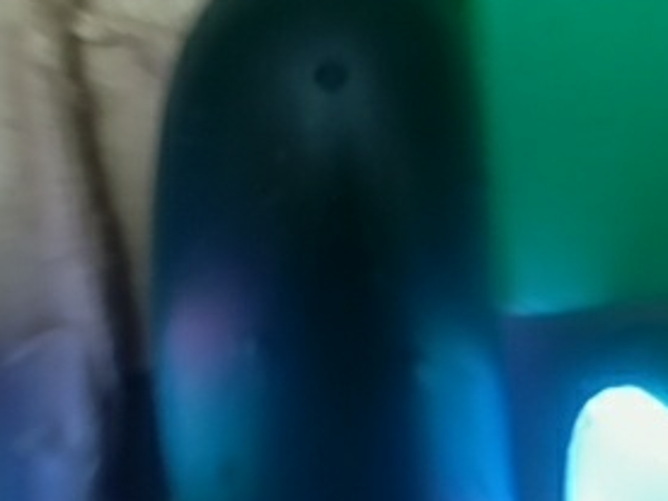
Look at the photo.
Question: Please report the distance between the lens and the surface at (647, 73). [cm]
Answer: 5.9 cm.

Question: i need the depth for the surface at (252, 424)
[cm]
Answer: 6.4 cm.

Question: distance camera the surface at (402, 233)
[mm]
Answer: 60 mm.

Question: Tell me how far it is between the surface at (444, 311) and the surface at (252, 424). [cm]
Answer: 1.7 cm.

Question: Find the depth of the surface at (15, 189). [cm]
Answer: 6.9 cm.

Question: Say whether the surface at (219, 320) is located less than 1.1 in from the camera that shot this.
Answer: No.

